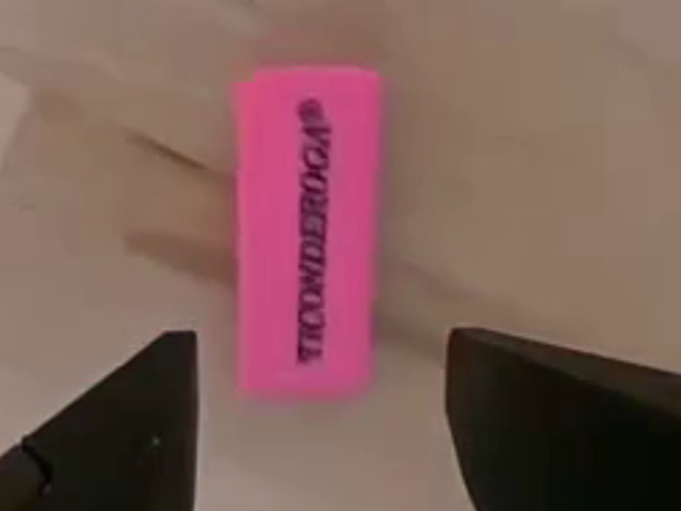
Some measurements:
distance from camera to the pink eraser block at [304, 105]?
0.127 meters
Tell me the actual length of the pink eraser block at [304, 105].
0.051 meters
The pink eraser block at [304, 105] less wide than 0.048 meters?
yes
